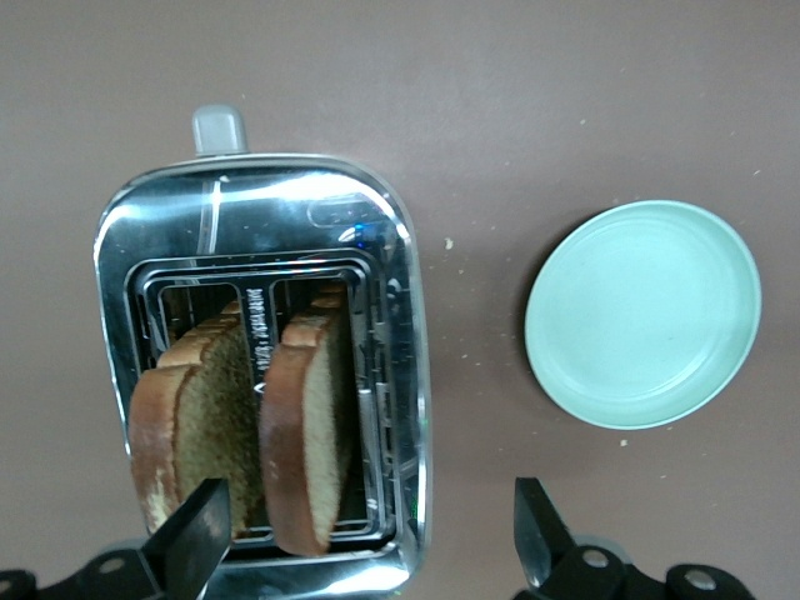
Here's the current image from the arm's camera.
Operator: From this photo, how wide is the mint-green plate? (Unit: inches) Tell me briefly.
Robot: Side to side, the width of the mint-green plate is about 7.8in.
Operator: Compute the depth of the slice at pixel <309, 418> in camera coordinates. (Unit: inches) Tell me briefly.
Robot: In camera coordinates, the slice at pixel <309, 418> has a depth of 8.1in.
